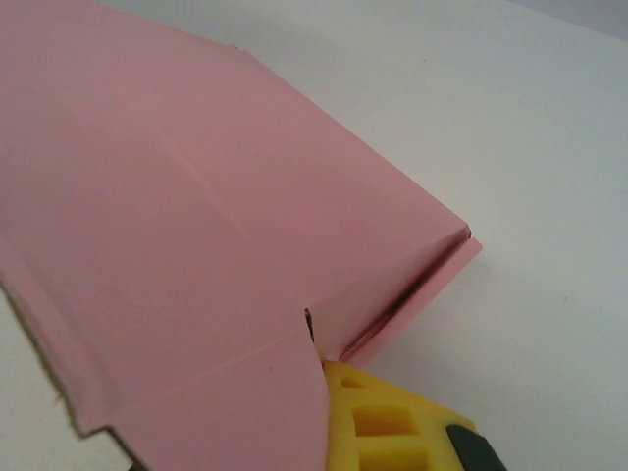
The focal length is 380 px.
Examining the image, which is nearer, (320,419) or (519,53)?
(320,419)

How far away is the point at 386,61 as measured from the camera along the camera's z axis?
0.908ft

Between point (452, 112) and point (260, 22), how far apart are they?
0.525 feet

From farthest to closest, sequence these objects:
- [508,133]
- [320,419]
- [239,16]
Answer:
[239,16]
[508,133]
[320,419]

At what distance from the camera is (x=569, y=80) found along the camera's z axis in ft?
0.954

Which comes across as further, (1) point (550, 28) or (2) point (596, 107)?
(1) point (550, 28)

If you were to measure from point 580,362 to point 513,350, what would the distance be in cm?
2.8

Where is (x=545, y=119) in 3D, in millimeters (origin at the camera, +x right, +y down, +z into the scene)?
(155, -78, 257)

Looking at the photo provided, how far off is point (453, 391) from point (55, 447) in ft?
0.443

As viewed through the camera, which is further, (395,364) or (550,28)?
(550,28)

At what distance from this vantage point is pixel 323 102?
239 millimetres

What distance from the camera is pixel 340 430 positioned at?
0.063 meters

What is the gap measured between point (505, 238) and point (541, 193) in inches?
1.81

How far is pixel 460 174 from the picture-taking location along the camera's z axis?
0.215m

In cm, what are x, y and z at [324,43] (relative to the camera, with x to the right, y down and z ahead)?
(0.6, -14.1, 28.1)

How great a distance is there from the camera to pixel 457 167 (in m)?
0.218

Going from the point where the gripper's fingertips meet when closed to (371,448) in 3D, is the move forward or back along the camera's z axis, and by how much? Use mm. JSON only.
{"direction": "back", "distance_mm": 35}

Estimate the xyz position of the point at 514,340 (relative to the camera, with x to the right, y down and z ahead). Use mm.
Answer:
(83, 44, 159)

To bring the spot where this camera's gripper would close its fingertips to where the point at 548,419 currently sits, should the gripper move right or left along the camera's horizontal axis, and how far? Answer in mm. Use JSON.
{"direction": "right", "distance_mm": 85}

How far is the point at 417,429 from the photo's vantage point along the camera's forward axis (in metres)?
0.064

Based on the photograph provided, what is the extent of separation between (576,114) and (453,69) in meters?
0.090

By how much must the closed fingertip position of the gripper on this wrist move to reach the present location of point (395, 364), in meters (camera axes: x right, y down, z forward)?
(0.030, 0.014, 0.053)

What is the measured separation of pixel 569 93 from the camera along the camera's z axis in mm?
280

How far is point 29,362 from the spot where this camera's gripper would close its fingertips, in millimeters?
107

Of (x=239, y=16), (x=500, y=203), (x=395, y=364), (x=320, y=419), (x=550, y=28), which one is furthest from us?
(x=550, y=28)

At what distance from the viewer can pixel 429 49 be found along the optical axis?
294 mm

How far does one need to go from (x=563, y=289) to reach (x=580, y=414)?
56 millimetres
